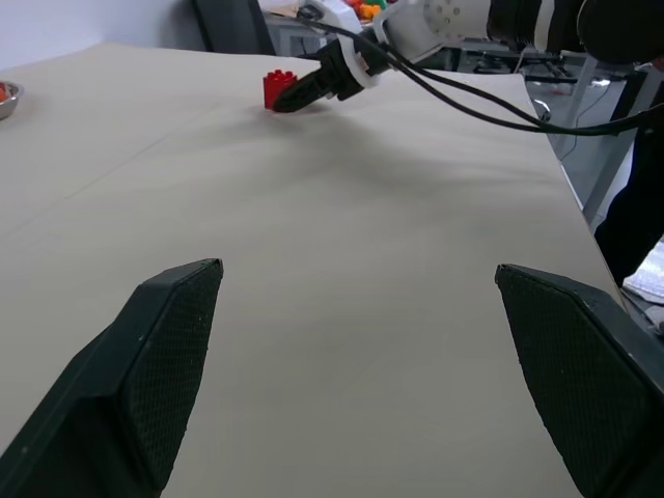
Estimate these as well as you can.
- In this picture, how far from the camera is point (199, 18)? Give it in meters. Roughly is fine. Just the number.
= 0.98
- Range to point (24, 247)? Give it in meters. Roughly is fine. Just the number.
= 0.28
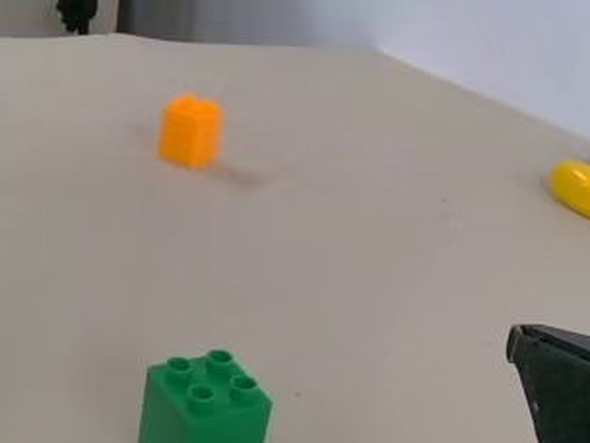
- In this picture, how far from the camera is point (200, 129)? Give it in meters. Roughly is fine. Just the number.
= 0.52
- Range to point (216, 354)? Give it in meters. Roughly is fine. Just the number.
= 0.26
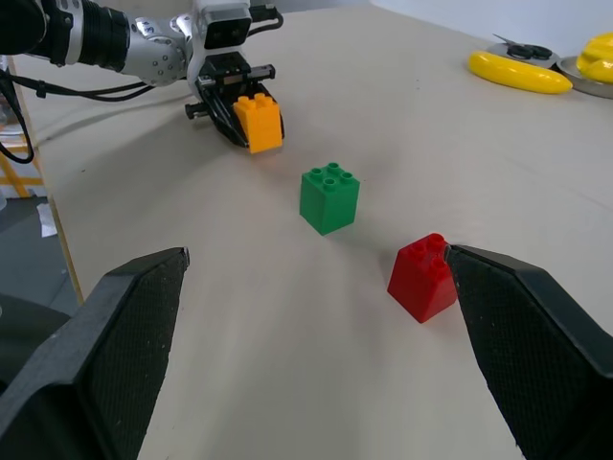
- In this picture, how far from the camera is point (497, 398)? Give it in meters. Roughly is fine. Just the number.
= 0.08
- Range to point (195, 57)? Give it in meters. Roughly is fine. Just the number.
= 0.37
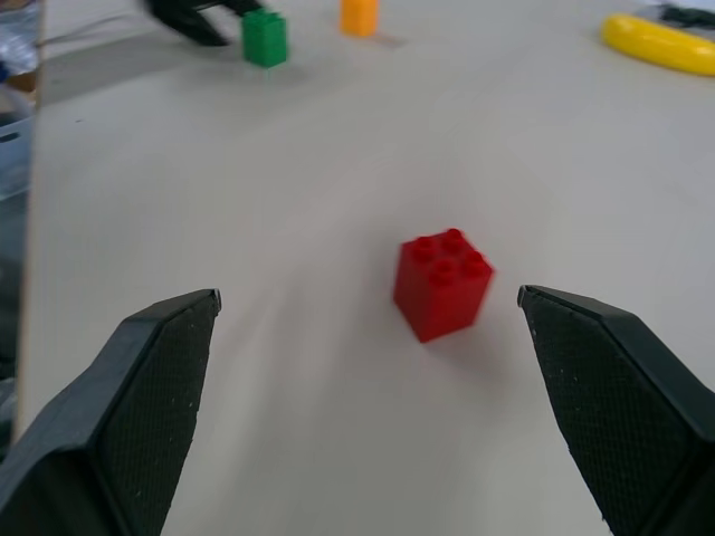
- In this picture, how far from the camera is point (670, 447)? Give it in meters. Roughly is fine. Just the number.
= 0.06
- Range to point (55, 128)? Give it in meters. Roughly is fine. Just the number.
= 0.33
